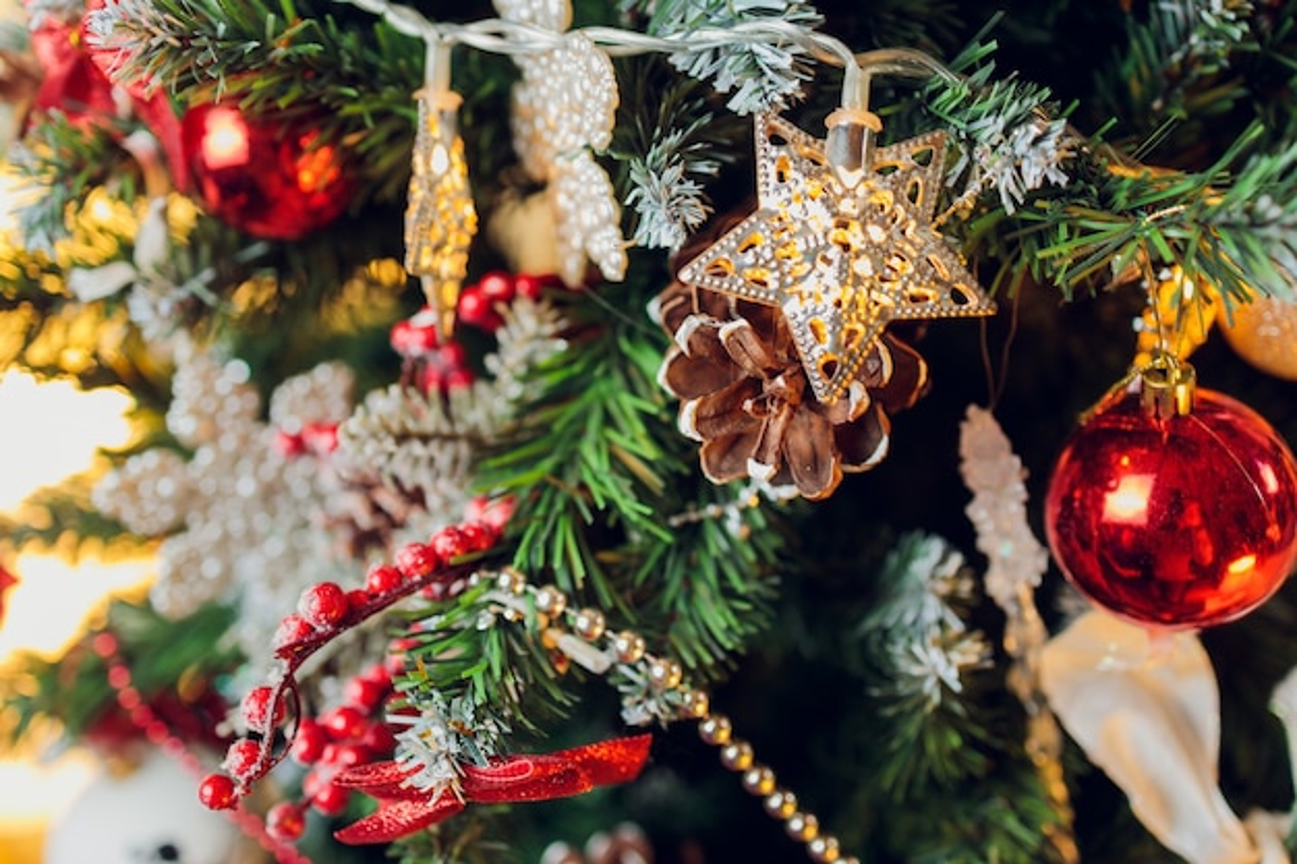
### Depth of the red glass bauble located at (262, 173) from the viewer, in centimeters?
49.2

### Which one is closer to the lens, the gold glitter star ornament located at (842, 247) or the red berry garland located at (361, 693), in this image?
gold glitter star ornament

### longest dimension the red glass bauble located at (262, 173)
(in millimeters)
51

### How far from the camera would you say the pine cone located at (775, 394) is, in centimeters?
42.5

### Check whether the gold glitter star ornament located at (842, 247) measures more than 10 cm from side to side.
no

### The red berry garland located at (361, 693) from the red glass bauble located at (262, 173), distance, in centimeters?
15.1

